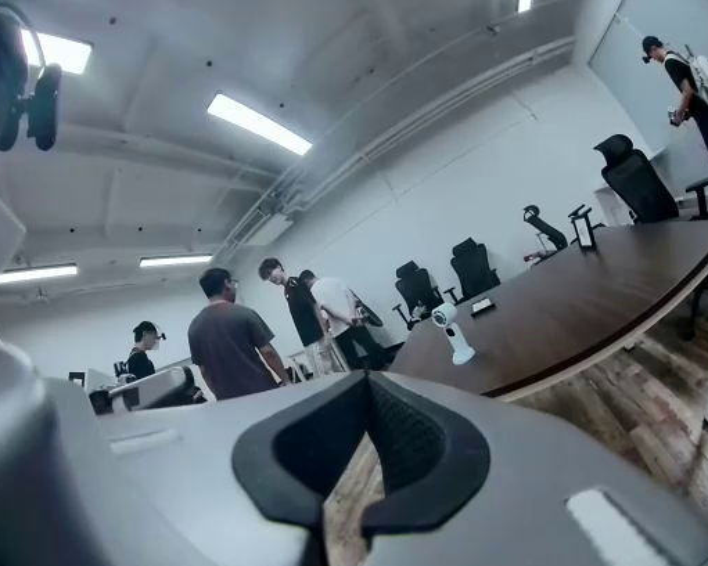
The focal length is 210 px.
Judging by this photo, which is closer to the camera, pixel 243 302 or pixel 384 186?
pixel 384 186

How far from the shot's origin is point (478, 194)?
245.7 cm

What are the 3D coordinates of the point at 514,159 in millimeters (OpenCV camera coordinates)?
(2191, -1674, 2127)

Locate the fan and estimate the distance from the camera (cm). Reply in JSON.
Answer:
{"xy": [450, 334], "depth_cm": 58.7}

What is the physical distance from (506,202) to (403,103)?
7.246 ft

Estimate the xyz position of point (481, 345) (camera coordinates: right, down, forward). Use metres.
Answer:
(0.397, 0.202, 0.583)

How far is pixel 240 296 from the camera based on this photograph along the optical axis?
5.137 meters

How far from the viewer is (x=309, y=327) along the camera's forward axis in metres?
2.193

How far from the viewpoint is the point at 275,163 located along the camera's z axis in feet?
9.975

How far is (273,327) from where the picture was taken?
15.566 feet

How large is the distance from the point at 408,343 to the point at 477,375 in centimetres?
55.4

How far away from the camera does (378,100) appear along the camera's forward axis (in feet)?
8.296

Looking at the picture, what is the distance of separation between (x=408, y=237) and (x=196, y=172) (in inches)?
122.03

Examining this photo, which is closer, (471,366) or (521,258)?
(471,366)

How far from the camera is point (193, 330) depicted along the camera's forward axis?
1.188m

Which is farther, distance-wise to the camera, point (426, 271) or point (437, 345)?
point (426, 271)

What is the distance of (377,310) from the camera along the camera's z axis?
3457 mm

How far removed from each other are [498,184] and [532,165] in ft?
1.940
